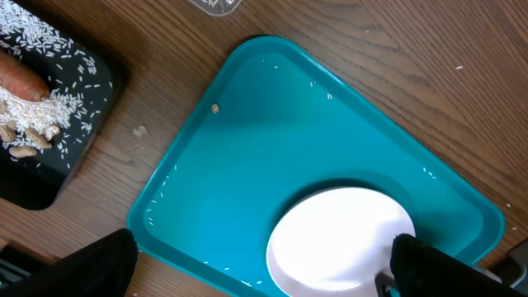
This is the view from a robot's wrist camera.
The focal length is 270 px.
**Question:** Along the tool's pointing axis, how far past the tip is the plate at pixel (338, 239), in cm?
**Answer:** Approx. 19.3 cm.

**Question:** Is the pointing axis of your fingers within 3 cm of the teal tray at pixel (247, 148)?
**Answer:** No.

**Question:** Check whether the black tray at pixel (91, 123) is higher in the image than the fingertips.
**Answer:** Yes.

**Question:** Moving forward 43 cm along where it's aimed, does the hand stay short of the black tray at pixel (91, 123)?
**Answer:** No.

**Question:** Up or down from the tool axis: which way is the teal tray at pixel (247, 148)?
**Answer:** Down.

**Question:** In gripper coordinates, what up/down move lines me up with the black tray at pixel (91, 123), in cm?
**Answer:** 2.7 cm down.

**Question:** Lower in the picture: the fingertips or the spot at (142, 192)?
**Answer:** The fingertips.

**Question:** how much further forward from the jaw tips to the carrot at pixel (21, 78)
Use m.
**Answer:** Approx. 0.181 m.

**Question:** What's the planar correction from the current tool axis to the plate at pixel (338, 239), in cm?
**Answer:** 9.7 cm to the right, 18.9 cm down.

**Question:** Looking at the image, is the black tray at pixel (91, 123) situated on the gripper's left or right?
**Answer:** Left.

